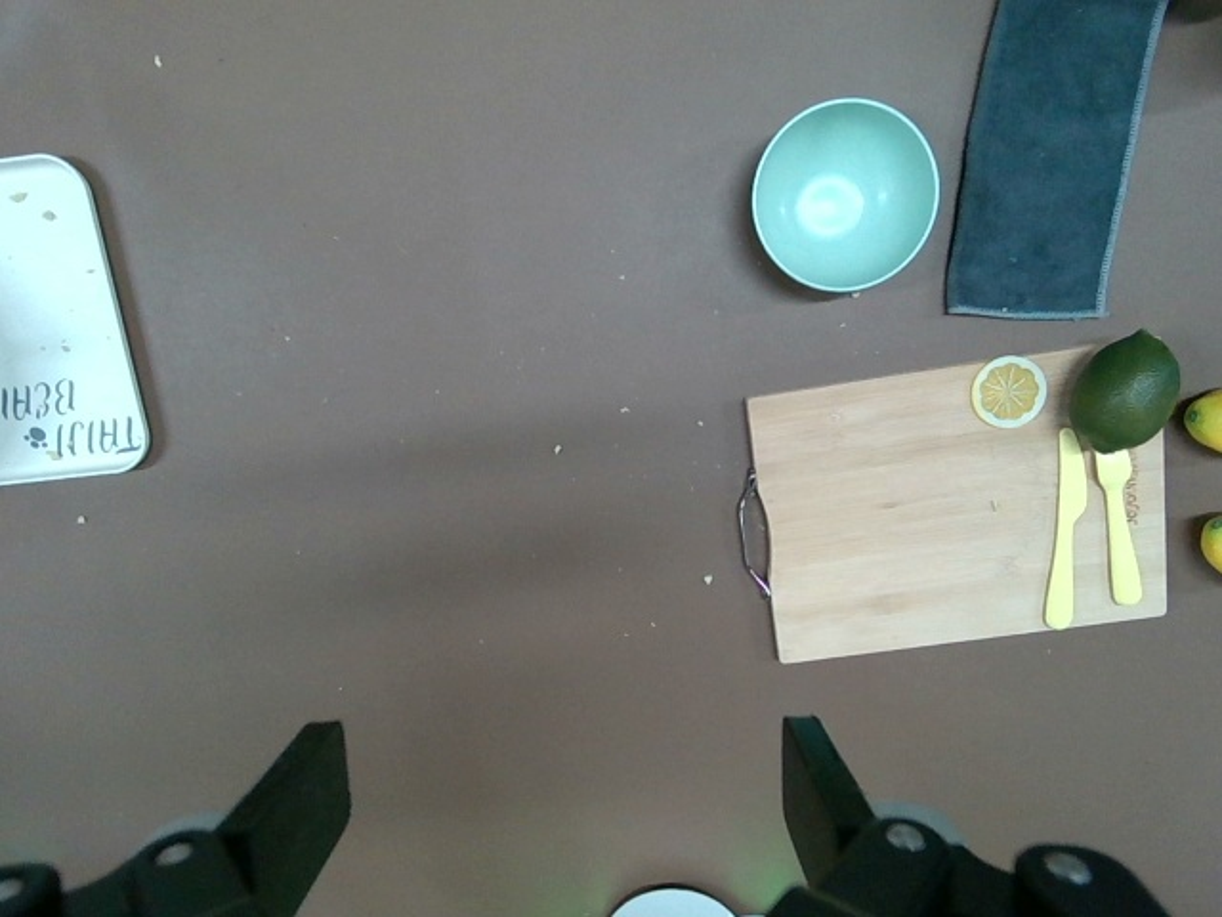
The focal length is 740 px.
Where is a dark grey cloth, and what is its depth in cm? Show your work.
Pixel: (1066, 65)
Endpoints: (966, 138), (1127, 170)
Size in the image = √((1127 − 966)² + (170 − 138)²) = 164 px
Actual size ≈ 12.6 cm
Depth = focal length × actual size / size in the image = 740 × 12.6 / 164 = 56.9 cm
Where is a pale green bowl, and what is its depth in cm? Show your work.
Pixel: (846, 176)
Endpoints: (777, 263), (913, 127)
Size in the image = √((913 − 777)² + (263 − 127)²) = 192 px
Actual size ≈ 13.5 cm
Depth = focal length × actual size / size in the image = 740 × 13.5 / 192 = 52.0 cm
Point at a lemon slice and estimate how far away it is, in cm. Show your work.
Pixel: (1012, 386)
Endpoints: (972, 391), (1047, 391)
Size in the image = 1047 − 972 = 75 px
Actual size ≈ 5.9 cm
Depth = focal length × actual size / size in the image = 740 × 5.9 / 75 = 58.2 cm
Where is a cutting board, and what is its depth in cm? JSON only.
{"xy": [909, 511], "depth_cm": 61.4}
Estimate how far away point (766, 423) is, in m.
0.606
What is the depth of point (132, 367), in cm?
63.5
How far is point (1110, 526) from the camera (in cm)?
60.7
